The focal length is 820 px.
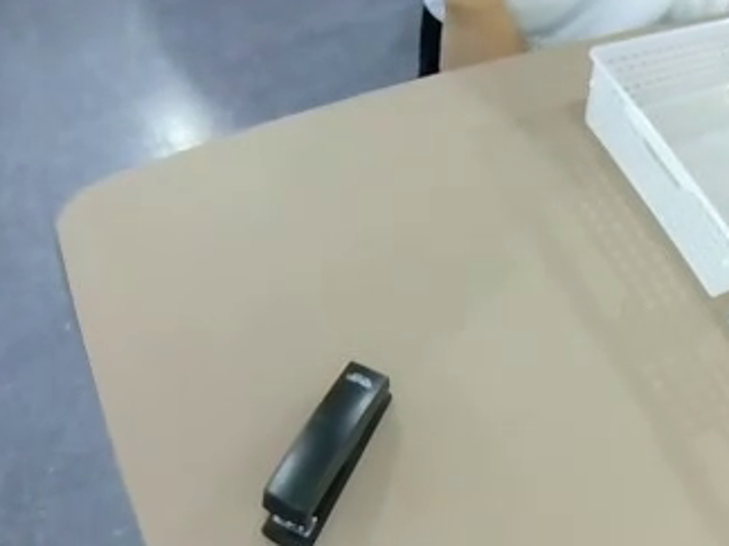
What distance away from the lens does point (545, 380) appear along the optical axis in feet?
1.772

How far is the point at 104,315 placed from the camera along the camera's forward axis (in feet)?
1.871

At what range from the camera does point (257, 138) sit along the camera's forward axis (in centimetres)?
65.7

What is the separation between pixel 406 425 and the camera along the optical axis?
0.524 metres

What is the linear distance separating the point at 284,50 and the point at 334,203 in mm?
1531

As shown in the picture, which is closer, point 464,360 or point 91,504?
point 464,360

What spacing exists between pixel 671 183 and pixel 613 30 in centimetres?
32.1

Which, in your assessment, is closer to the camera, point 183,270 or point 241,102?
point 183,270

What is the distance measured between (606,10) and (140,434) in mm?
616

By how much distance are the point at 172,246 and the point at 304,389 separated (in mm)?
157

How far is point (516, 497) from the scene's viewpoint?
0.496 m

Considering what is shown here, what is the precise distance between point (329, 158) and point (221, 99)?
54.82 inches

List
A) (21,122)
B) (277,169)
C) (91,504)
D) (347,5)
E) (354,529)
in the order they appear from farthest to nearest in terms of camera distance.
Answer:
(347,5), (21,122), (91,504), (277,169), (354,529)

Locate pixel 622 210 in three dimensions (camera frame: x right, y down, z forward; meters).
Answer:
(0.201, -0.052, 0.619)

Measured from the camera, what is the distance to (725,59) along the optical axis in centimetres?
66.7

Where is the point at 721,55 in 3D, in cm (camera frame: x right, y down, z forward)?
(30.7, -20.1, 65.7)

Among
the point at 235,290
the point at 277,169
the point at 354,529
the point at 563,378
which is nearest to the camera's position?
the point at 354,529

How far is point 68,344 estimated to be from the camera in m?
1.600

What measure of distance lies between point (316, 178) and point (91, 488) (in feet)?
3.419

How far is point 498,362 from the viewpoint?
0.548 meters

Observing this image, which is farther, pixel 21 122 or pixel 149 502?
pixel 21 122

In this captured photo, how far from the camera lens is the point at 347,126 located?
66.2 cm

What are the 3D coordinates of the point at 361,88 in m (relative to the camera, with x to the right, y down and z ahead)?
(-0.014, -0.451, 1.966)
